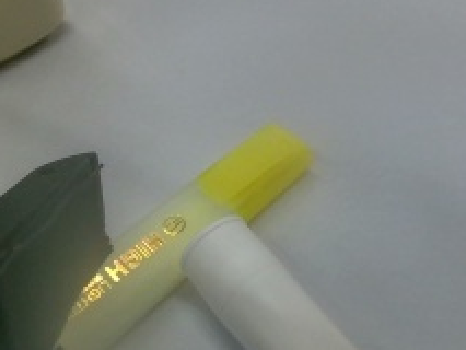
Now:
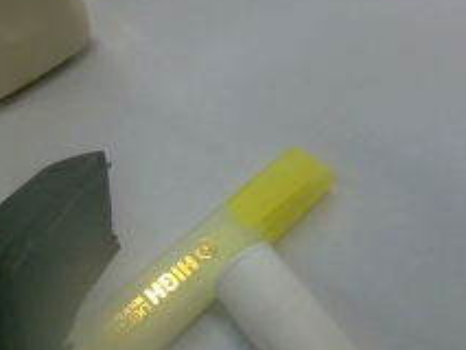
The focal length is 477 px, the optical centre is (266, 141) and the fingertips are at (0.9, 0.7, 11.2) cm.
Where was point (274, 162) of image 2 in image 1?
[250, 138]
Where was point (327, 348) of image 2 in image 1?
[304, 327]
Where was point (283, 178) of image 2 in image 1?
[259, 153]
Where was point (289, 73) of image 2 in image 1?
[269, 55]
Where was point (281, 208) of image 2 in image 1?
[255, 184]
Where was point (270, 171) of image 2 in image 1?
[245, 146]
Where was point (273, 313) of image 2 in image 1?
[243, 289]
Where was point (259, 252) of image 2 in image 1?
[229, 225]
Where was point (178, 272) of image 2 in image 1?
[142, 248]
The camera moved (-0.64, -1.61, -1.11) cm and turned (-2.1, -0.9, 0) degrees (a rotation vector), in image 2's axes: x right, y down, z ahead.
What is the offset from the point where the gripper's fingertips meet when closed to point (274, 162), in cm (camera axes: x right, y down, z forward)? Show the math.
Match in image 1: (250, 138)
Lens distortion: small
With the camera's turn undone = (250, 138) rotated by (2.1, 0.9, 0) degrees = (257, 121)
Shift in y = 121 - 162 = -41 px
Pixels from centre = 121 - 141 = -20 px
Depth = (focal length · move down - pixels from centre · move ahead) / shift = (477 · (-1.61) - (-20) · (-1.11)) / (-41) = (-767.97 - 22.2) / (-41) = -790.17 / (-41) = 19.3 cm
Right of the camera = (x - centre x) · depth / focal length = (274 - 266) · 19.3 / 477 = 0.3 cm
Down from the camera = (y - centre y) · depth / focal length = (162 - 141) · 19.3 / 477 = 0.8 cm
Offset = (right, down, depth) - fingertips = (0.3, 0.8, 19.3) - (0.9, 0.7, 11.2) = (-0.6, 0.1, 8.1) cm
Between the fingers? no
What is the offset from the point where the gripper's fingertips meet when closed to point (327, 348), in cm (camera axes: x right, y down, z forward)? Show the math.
Match in image 1: (304, 327)
Lens distortion: small
With the camera's turn undone = (304, 327) rotated by (2.1, 0.9, 0) degrees = (311, 307)
Shift in y = 307 - 348 = -41 px
Pixels from centre = 307 - 141 = 166 px
Depth = (focal length · move down - pixels from centre · move ahead) / shift = (477 · (-1.61) - 166 · (-1.11)) / (-41) = (-767.97 - (-184.26)) / (-41) = -583.71 / (-41) = 14.2 cm
Right of the camera = (x - centre x) · depth / focal length = (327 - 266) · 14.2 / 477 = 1.8 cm
Down from the camera = (y - centre y) · depth / focal length = (348 - 141) · 14.2 / 477 = 6.2 cm
Offset = (right, down, depth) - fingertips = (1.8, 6.2, 14.2) - (0.9, 0.7, 11.2) = (0.9, 5.5, 3.0) cm
Between the fingers? no
